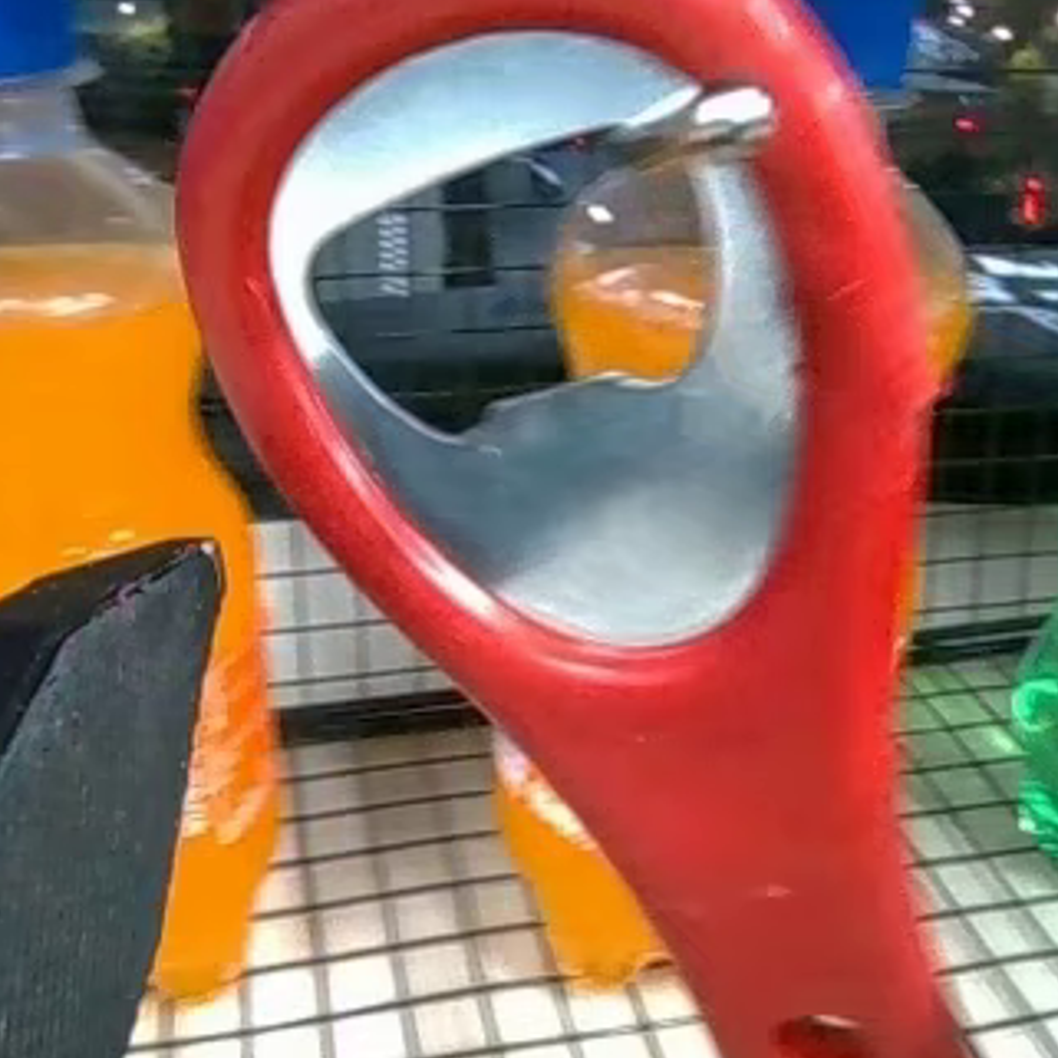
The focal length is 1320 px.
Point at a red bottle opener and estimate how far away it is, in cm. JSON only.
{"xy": [647, 571], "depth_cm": 10.0}
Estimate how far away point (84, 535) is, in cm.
18.1
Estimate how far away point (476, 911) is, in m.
0.262
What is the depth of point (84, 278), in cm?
16.7
